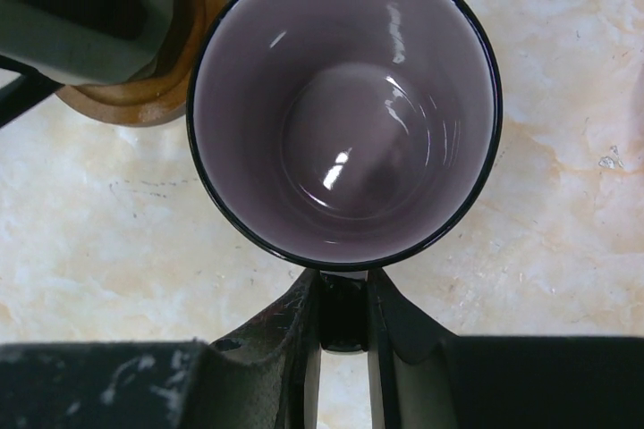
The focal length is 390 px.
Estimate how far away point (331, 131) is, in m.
0.172
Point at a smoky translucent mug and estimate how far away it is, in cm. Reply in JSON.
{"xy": [345, 97], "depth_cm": 16.8}
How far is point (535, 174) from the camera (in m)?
0.197
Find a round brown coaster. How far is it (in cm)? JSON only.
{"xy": [140, 103], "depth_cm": 20.0}
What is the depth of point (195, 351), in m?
0.033
